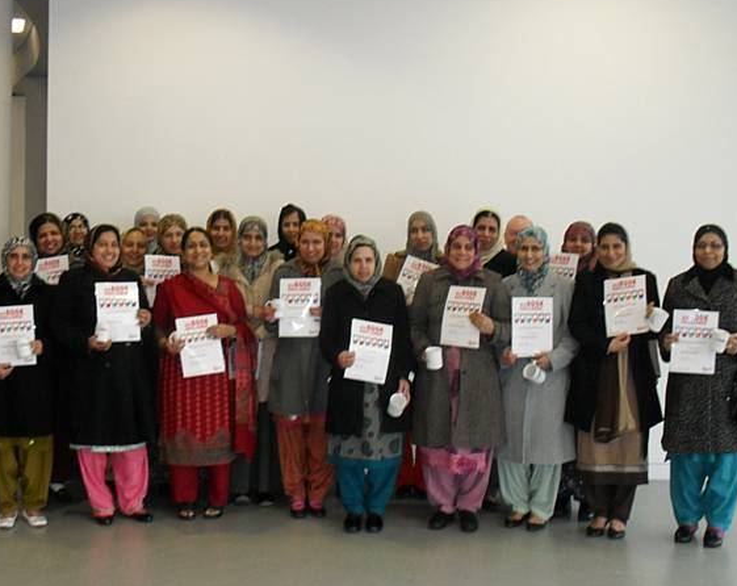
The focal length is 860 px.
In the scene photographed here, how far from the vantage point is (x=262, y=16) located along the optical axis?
6287 millimetres

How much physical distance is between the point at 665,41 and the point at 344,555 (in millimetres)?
4439

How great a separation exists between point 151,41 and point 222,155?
977mm

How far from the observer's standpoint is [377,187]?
6.31 metres

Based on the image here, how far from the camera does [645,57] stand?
6349 millimetres

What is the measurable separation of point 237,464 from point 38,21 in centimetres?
618

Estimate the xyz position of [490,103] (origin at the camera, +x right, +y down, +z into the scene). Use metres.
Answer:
(0.91, -1.41, 6.33)

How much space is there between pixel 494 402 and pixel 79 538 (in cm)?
235

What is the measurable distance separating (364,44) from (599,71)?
1763 millimetres

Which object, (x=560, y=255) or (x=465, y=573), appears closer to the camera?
(x=465, y=573)

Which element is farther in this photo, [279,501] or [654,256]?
[654,256]

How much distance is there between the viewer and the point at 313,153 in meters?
6.30

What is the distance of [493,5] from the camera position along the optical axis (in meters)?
6.32

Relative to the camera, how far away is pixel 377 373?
180 inches

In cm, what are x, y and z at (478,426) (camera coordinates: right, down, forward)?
(60, 72, 463)

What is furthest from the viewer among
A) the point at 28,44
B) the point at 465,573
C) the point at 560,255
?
the point at 28,44

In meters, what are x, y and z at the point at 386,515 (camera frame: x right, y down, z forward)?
(0.11, 1.33, 5.12)

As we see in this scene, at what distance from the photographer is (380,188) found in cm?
630

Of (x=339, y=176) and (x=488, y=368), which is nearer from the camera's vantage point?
(x=488, y=368)

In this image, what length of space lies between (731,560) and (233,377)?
2.88 meters

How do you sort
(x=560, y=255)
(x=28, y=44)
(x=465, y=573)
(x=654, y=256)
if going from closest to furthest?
(x=465, y=573), (x=560, y=255), (x=654, y=256), (x=28, y=44)

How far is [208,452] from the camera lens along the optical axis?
482 cm

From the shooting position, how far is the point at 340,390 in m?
4.60
